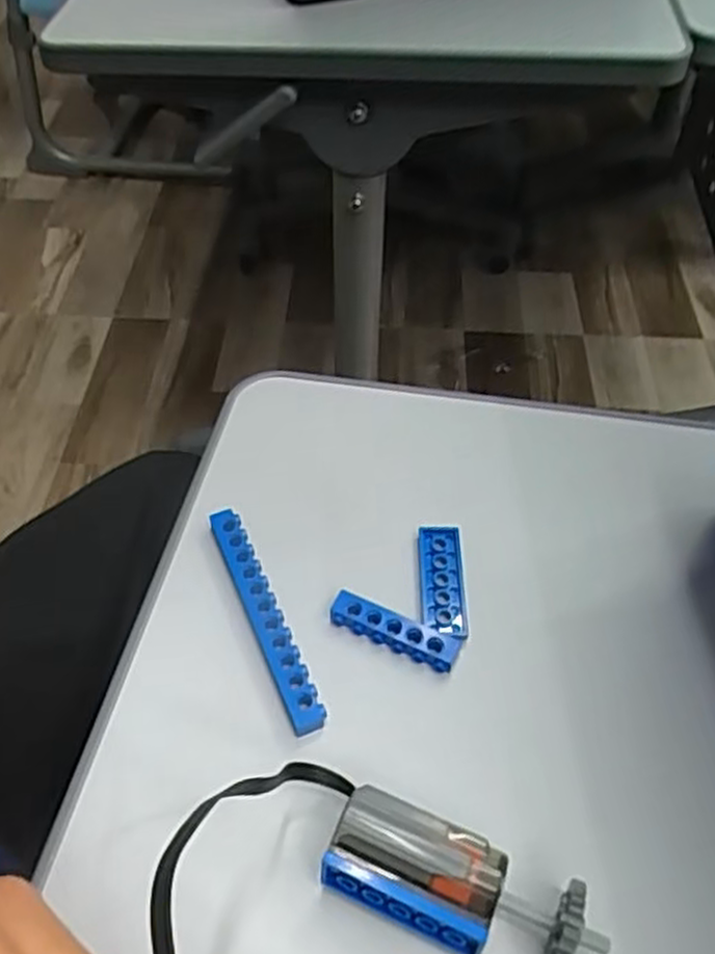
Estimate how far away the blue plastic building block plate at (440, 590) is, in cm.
29.9
